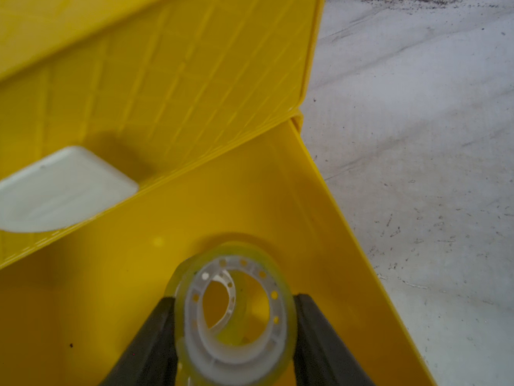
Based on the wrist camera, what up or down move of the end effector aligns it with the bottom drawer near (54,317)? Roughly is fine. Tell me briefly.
Should be 68 mm down.
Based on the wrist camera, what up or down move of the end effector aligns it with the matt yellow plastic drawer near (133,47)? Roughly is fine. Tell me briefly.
Should be 83 mm up.
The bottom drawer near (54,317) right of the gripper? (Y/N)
N
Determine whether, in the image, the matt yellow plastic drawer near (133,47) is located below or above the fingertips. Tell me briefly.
In the image, the matt yellow plastic drawer near (133,47) is above the fingertips.
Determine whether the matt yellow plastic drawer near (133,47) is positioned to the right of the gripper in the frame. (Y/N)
N
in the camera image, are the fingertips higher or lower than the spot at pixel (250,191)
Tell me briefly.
In the camera image, the fingertips appear lower than the spot at pixel (250,191).
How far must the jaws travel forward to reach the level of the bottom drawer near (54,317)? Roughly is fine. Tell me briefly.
43 mm or so.
